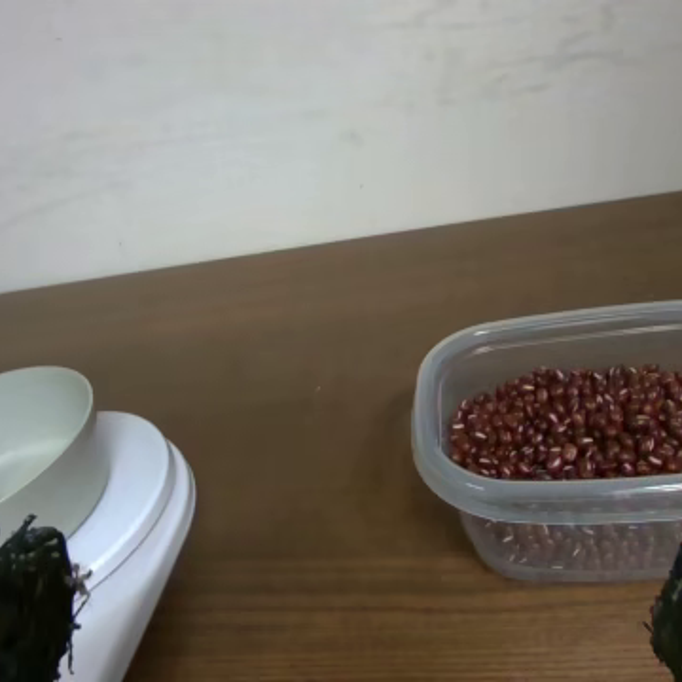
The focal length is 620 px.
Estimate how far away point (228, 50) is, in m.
0.534
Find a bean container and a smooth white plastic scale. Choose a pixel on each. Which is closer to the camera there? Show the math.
Bean container: at (597, 529), depth: about 21.8 cm
Smooth white plastic scale: at (125, 542), depth: about 27.7 cm
Compare the depths: 21.8 < 27.7
Closer to the camera: bean container
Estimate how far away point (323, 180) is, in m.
0.591
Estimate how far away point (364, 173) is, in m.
0.585
